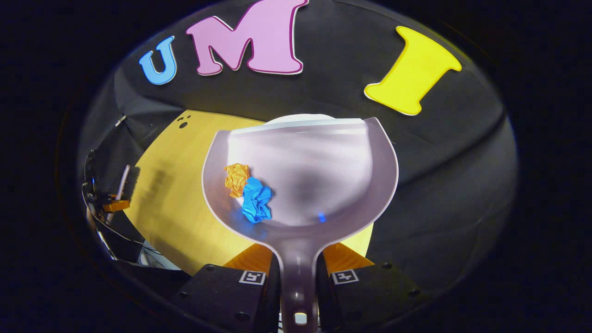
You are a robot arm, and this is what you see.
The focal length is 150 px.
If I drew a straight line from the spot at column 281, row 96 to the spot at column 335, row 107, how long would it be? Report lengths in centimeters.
16.7 centimeters
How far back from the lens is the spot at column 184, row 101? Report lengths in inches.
21.2 inches
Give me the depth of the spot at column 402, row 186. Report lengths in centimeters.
56.5 centimeters
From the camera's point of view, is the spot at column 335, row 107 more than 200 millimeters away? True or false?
true
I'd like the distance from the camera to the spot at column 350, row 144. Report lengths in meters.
0.166 meters
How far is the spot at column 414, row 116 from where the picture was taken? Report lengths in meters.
0.278 meters
